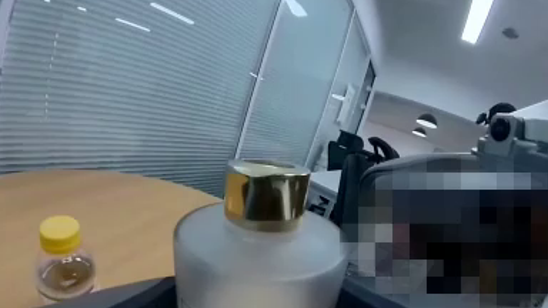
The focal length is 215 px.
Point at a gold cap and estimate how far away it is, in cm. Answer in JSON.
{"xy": [267, 193], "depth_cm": 6.0}
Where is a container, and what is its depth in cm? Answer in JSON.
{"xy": [259, 300], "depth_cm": 5.5}
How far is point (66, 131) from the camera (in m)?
0.549
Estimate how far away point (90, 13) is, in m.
0.459
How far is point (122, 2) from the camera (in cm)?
50.9
